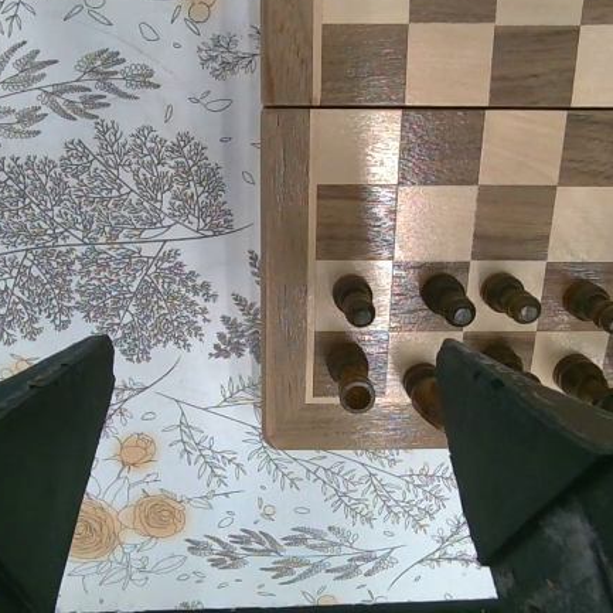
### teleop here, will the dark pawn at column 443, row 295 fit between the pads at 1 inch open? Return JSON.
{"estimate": true}

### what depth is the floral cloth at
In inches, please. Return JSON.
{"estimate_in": 9.1}

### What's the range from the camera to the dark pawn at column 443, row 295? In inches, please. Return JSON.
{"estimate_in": 8.2}

